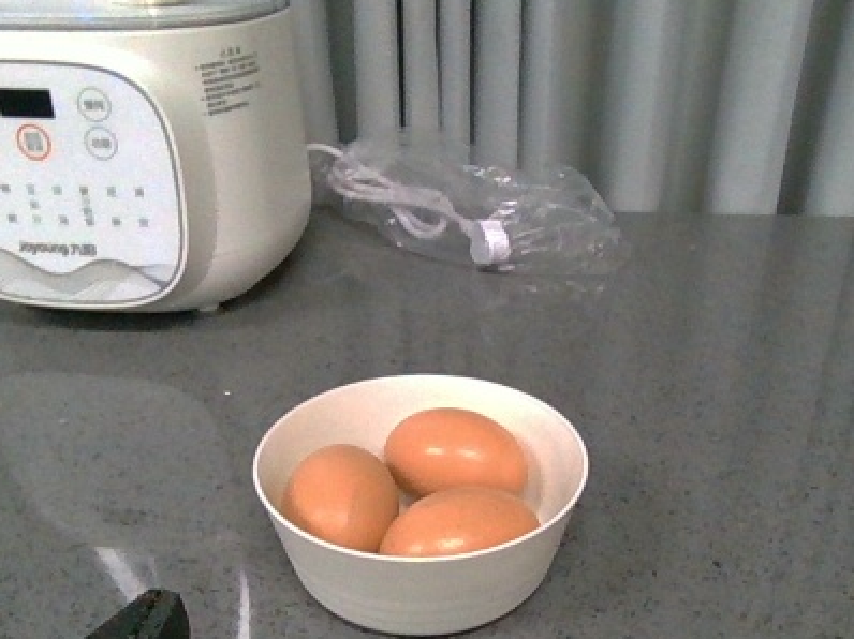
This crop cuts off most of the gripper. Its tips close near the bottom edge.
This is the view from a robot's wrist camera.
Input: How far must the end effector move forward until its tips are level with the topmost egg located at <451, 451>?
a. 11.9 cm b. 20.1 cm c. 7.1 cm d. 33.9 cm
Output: b.
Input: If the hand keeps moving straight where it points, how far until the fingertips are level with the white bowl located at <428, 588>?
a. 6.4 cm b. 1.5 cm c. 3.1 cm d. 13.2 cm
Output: d.
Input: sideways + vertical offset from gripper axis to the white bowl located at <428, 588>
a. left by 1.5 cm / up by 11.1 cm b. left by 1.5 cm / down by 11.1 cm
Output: b.
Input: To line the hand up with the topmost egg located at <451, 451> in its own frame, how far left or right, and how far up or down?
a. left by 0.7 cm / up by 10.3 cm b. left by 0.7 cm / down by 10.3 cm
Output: b.
